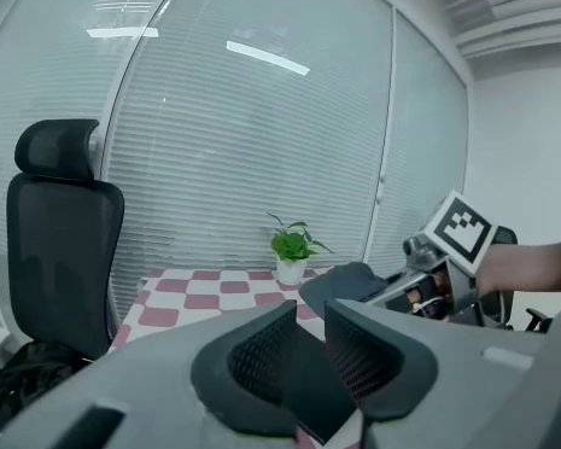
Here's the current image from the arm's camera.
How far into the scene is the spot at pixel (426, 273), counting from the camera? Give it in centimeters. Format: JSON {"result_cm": 14.8}
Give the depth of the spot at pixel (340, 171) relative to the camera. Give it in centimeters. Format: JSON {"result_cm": 71.0}
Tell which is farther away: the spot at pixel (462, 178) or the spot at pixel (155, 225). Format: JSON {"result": "spot at pixel (462, 178)"}
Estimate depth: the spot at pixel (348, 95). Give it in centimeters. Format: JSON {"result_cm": 63.7}
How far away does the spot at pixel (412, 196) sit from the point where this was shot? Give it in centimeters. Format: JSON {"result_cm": 86.2}
